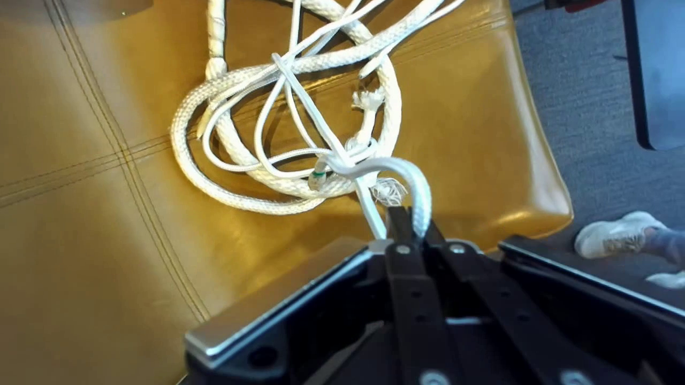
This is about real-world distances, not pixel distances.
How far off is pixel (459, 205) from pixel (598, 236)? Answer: Approximately 1.079 metres.
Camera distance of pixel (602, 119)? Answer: Maybe 1.222 metres.
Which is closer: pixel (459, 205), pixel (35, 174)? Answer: Pixel (35, 174).
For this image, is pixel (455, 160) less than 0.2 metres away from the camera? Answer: no
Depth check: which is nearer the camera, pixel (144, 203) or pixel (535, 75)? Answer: Closer: pixel (144, 203)
